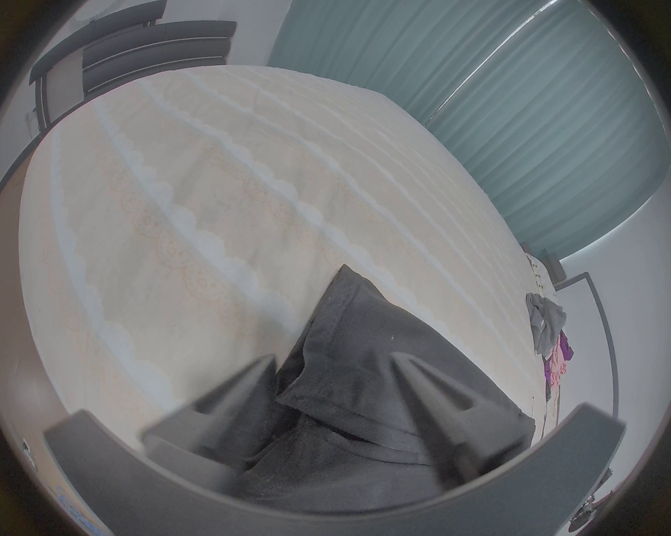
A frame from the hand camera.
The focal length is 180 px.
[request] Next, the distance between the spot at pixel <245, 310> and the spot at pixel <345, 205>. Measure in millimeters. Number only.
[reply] 129
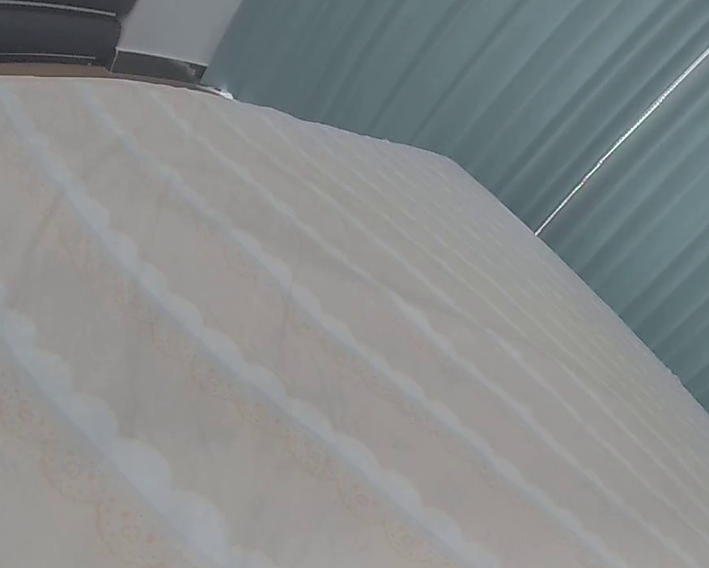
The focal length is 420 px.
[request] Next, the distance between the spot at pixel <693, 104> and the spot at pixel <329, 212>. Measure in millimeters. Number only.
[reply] 1338
